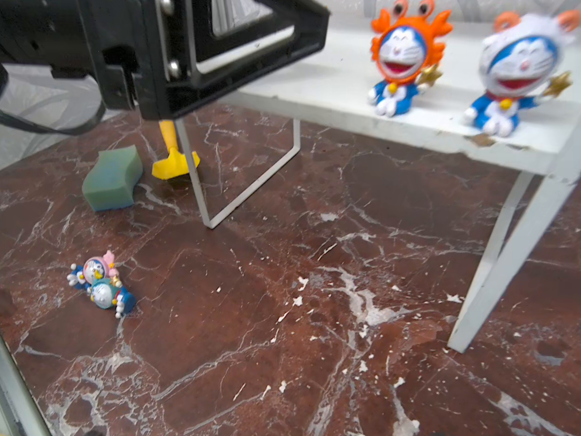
Tell me how far it is between the orange crab-costume figurine at pixel <408, 53> and the green sponge at pixel <112, 178>.

Around 15.5 in

How wide should I open the fingers to get around the green sponge?

Around 3.3 in

Camera-to-green sponge range?

Around 17.4 in

